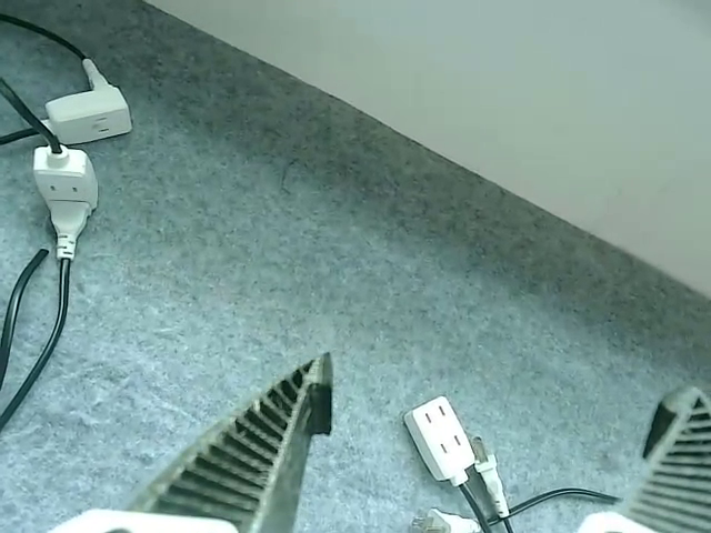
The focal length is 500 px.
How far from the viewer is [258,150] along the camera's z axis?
1.338 ft

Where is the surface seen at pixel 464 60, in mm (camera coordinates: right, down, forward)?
(76, -163, 396)

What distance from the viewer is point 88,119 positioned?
1.155ft

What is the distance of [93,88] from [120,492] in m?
0.27

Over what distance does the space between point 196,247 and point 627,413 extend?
37.8cm

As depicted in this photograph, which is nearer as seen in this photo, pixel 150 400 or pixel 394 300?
pixel 150 400

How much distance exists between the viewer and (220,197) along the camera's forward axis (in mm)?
380

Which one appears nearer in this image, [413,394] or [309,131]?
[413,394]

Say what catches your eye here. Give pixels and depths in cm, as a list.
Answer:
- small plug [486,474]: 34.7 cm

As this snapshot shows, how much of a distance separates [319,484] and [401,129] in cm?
30.9

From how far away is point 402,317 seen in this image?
0.39 metres

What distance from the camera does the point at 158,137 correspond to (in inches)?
15.09

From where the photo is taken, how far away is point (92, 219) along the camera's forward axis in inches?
13.49

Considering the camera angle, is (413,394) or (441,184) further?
(441,184)

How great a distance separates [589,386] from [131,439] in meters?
0.35

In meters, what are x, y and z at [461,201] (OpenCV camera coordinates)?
(0.085, -0.060, 0.459)

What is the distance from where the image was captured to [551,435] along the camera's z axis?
396 mm

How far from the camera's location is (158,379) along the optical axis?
12.44 inches
